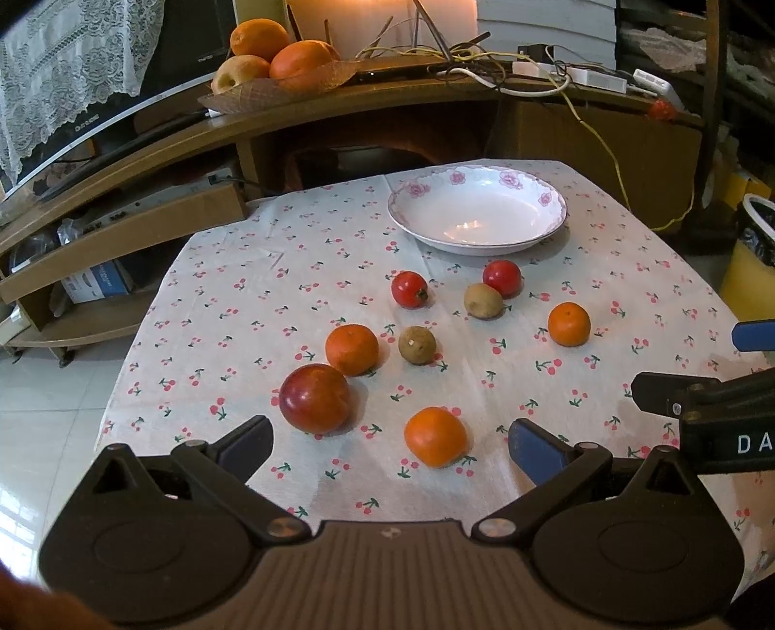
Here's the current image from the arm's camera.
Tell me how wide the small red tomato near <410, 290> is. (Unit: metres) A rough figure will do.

Probably around 0.03m.

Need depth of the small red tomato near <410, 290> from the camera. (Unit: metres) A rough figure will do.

Somewhere near 0.28m.

